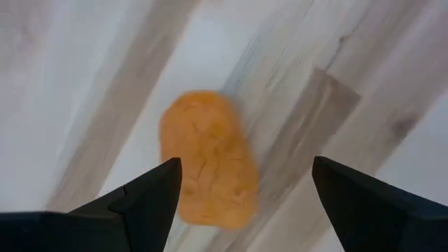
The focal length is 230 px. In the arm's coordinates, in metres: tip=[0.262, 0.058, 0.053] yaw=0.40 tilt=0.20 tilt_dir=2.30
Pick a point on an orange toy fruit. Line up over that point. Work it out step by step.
Orange toy fruit: at (208, 160)
Spot straight below the gripper: (246, 155)
Gap right in the picture ≈ -0.021 m
Gap up in the picture ≈ -0.001 m
Picture right, in the arm's axes = (cos(yaw), sin(yaw)) = (cos(0.40), sin(0.40)) = (0.921, 0.389)
Picture up, in the arm's axes = (-sin(yaw), cos(yaw)) = (-0.389, 0.921)
Move = gap right × picture right + gap up × picture up = -0.021 × (0.921, 0.389) + (-0.001) × (-0.389, 0.921) = (-0.019, -0.009) m
New position = tip + move = (0.262, 0.058) + (-0.019, -0.009) = (0.243, 0.049) m
Distance to move = √((-0.019)² + (-0.009)²) = 0.021 m
Lined up to begin with (within 0.02 m)? 0.021 ≥ 0.02, so no
